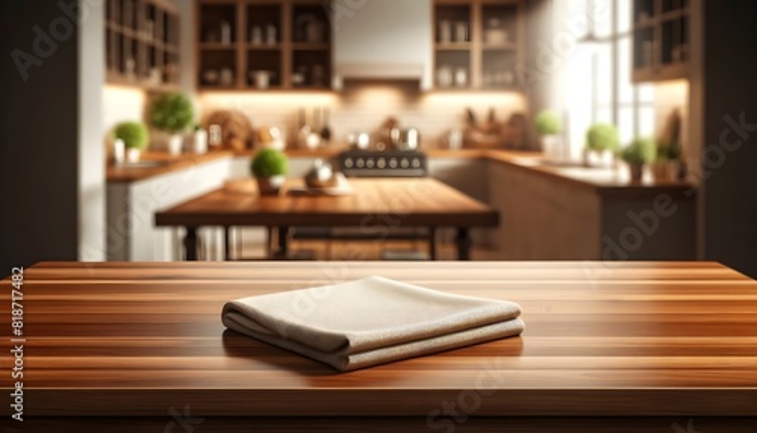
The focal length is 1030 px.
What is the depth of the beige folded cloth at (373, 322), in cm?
129.6
